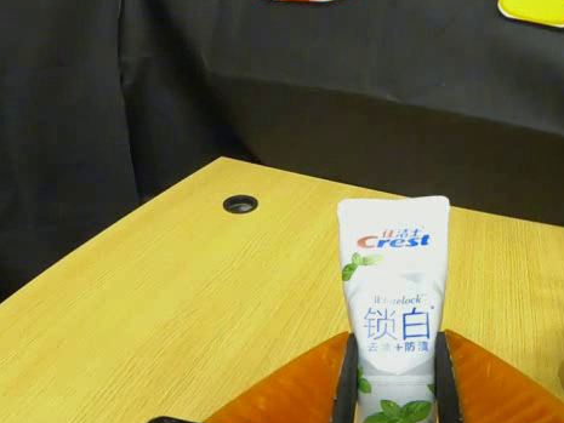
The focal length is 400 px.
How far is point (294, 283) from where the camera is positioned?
0.426 m

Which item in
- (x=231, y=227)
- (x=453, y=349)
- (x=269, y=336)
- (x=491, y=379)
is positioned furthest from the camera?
(x=231, y=227)

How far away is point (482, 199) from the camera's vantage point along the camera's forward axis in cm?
53.0

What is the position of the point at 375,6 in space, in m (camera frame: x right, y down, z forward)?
(0.113, -0.330, 0.469)

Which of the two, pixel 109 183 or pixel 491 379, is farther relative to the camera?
pixel 109 183

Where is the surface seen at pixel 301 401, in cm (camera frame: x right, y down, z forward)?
(0.1, 6.3, 10.2)

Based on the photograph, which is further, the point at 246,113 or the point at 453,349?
the point at 246,113

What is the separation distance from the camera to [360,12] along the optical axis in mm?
482

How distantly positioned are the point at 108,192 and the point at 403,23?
0.679 meters

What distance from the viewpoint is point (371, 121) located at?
0.547m

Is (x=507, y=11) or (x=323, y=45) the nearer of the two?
(x=507, y=11)

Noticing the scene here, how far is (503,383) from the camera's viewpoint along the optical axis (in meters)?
0.094

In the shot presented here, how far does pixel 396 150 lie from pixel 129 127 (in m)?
0.544

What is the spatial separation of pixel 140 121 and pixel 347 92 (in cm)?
43.9

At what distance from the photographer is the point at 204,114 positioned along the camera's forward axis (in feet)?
2.280

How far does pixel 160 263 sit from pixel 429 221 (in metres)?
0.392

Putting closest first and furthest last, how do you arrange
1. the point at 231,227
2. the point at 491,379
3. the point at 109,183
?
1. the point at 491,379
2. the point at 231,227
3. the point at 109,183

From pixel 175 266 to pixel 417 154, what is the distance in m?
0.382

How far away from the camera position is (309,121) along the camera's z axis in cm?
59.6

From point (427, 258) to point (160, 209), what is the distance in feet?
1.629

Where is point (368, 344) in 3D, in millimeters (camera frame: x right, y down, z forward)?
(28, 55, 131)

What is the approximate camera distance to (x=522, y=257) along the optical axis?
42.6 centimetres

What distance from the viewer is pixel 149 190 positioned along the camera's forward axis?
83.6cm
